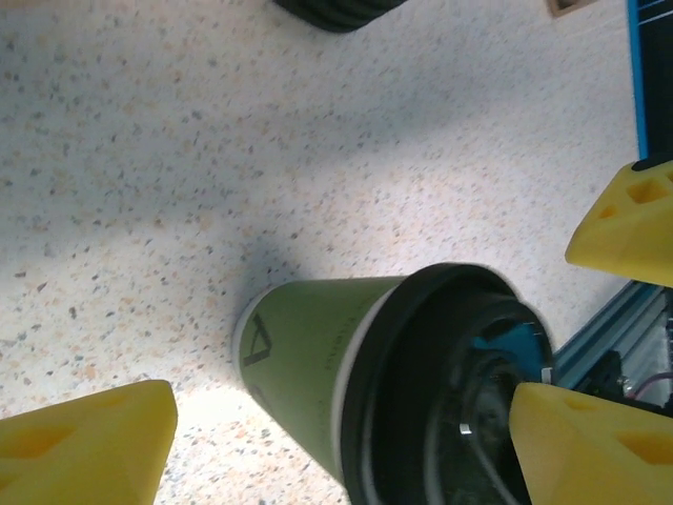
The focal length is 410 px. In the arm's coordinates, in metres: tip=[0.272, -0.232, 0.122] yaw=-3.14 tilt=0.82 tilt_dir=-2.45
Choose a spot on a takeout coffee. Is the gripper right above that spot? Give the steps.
Takeout coffee: pixel (317, 368)
Spot straight below the gripper: (182, 331)
Offset right in the picture ≈ 0.013 m
Offset up in the picture ≈ 0.000 m
Picture right, in the arm's axes = (cos(yaw), sin(yaw)) = (cos(-3.14), sin(-3.14)) = (-1.000, -0.002)
Picture up, in the arm's axes = (-sin(yaw), cos(yaw)) = (0.002, -1.000)
Move = offset right × picture right + offset up × picture up = 0.013 × (-1.000, -0.002) + 0.000 × (0.002, -1.000) = (-0.013, 0.000) m
Target = tip + move = (0.272, -0.232) + (-0.013, 0.000) = (0.259, -0.232) m
Length of the move = √((-0.013)² + 0.000²) = 0.013 m
Lined up (within 0.02 m)? 0.013 < 0.02, so yes
